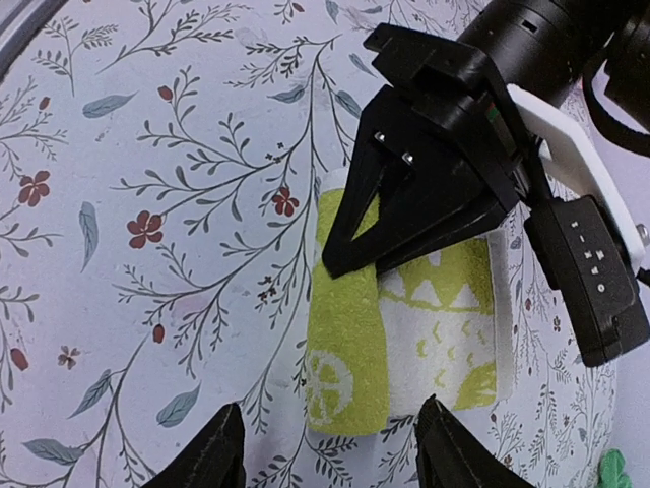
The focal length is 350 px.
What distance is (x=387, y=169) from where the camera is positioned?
0.524ft

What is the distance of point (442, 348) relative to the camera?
18.3cm

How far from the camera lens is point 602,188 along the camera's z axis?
0.254 ft

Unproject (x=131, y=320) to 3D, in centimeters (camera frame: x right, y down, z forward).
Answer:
(-8.6, 3.5, 13.5)

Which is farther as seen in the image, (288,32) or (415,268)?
(288,32)

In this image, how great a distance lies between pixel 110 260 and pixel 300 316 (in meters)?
0.096

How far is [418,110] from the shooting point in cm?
10.9

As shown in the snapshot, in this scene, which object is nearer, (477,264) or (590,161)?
(590,161)

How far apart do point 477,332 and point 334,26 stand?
244 millimetres

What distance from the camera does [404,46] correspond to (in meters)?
0.112

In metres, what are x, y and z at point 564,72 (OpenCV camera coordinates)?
(0.101, -0.072, 0.111)

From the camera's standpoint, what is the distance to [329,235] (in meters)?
0.161

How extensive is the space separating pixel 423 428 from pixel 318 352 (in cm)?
6.5

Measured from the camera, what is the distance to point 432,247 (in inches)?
5.98

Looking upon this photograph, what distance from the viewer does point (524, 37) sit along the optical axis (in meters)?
0.108

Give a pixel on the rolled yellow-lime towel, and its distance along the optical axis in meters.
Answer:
(347, 325), 0.144 meters

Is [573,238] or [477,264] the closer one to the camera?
[573,238]

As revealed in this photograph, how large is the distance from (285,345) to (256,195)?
0.077 m
